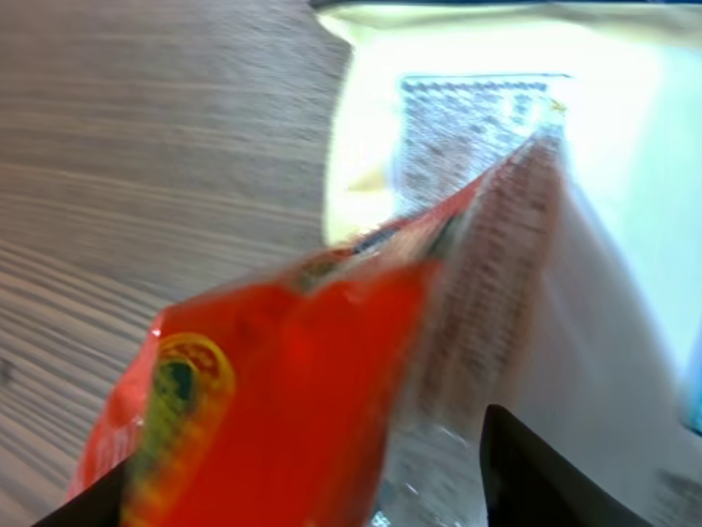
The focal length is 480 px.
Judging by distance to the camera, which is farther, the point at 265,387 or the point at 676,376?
the point at 676,376

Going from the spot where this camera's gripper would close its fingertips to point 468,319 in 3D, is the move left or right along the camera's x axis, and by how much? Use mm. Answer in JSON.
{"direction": "right", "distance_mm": 32}

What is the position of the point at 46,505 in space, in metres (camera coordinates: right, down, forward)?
(-0.150, 0.119, 0.231)

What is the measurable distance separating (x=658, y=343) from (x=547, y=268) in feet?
0.097

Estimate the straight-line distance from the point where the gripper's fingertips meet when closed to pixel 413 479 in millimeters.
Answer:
54

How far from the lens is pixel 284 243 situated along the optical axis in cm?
14.8

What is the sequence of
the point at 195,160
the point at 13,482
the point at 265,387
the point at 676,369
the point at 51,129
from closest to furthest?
the point at 265,387
the point at 676,369
the point at 195,160
the point at 51,129
the point at 13,482

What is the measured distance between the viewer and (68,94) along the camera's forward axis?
17.6 cm

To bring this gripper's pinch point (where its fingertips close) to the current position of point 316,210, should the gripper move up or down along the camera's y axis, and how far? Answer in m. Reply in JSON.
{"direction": "up", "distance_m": 0.050}

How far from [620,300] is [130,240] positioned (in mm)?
159

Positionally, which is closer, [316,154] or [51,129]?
[316,154]

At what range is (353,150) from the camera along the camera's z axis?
0.134m

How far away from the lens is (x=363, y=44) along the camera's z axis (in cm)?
12.8

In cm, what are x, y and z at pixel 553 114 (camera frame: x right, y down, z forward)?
(4.8, -3.5, 11.1)

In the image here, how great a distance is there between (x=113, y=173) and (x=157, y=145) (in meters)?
0.024

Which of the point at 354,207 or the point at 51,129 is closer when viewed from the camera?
the point at 354,207

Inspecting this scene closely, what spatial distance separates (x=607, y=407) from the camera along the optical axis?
0.380 feet

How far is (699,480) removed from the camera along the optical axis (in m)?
0.111

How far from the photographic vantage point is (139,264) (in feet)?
0.576

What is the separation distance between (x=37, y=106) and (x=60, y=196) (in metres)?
0.036

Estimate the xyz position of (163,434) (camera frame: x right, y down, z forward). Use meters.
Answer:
(-0.026, 0.023, 0.065)

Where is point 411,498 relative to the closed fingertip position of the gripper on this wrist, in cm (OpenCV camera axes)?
(1.9, 3.4, 4.2)

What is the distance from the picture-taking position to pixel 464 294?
123mm

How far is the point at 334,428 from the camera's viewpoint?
0.224 ft

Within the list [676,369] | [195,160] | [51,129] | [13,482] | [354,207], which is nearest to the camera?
[676,369]

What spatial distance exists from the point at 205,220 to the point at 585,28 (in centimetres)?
12.1

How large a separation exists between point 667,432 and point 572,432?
0.021 meters
